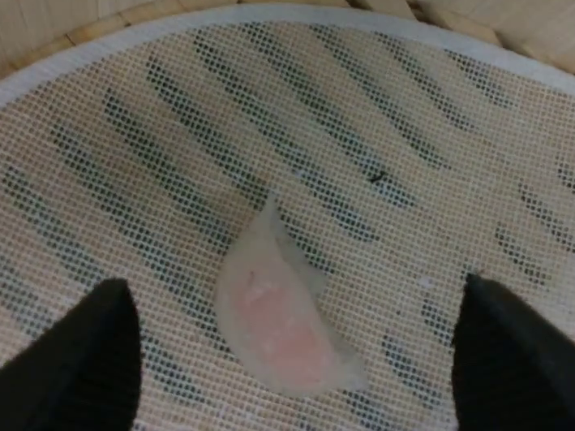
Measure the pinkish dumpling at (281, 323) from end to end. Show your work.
Physical span ≈ 3.8 cm
Edges: (241, 234), (313, 395)
Span in pixels = √((313 − 241)² + (395 − 234)²) = 176 px
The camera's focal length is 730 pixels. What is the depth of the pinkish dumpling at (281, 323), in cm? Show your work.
Depth = focal length × physical span ÷ span in pixels = 730 × 3.8 ÷ 176 = 15.8 cm
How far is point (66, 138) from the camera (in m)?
0.161
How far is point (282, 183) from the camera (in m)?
0.170
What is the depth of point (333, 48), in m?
0.181
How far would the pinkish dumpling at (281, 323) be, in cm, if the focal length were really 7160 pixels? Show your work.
Depth = focal length × physical span ÷ span in pixels = 7160 × 3.8 ÷ 176 = 154.6 cm
